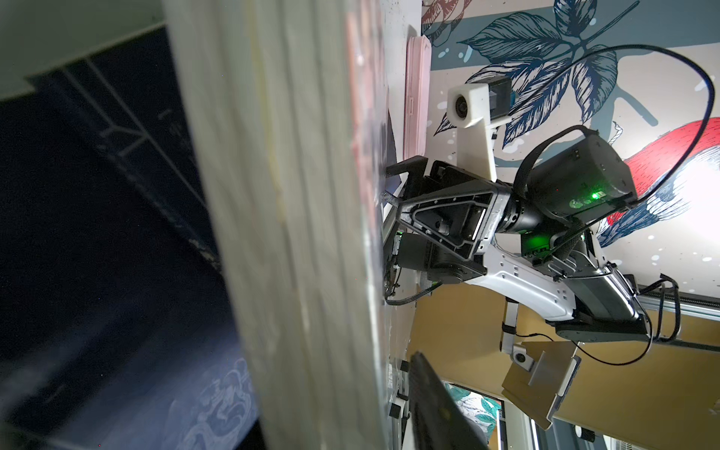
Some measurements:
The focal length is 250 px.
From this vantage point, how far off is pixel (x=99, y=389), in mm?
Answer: 81 millimetres
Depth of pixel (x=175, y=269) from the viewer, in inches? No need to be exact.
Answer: 4 inches
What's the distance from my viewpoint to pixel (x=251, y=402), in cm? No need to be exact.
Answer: 15 centimetres
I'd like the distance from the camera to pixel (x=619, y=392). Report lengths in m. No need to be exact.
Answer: 0.88 metres
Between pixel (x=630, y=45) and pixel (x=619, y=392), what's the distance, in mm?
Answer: 1042 millimetres
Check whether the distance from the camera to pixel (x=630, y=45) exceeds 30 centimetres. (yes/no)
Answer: yes
